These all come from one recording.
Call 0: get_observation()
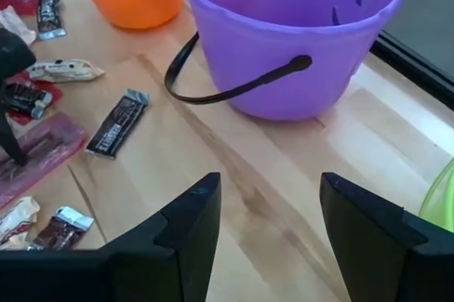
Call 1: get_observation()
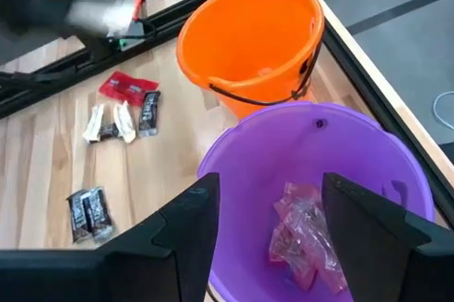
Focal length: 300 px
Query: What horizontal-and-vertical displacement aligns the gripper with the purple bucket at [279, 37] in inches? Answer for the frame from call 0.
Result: 0.3 inches right, 1.9 inches up.
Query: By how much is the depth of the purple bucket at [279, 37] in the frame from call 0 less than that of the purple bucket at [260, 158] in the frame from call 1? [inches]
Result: 4.5 inches.
